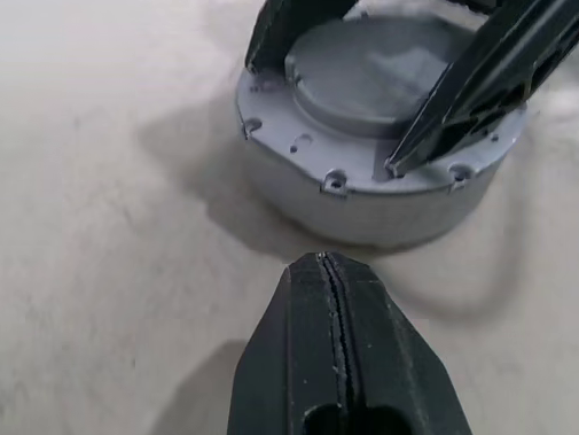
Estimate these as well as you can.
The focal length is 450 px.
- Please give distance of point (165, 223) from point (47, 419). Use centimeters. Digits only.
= 7.0
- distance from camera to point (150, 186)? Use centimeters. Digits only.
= 17.3
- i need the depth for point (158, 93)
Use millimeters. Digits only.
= 210
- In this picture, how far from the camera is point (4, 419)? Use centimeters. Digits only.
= 12.1
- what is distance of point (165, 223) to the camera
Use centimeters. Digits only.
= 16.1
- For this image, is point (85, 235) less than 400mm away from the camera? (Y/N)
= Y
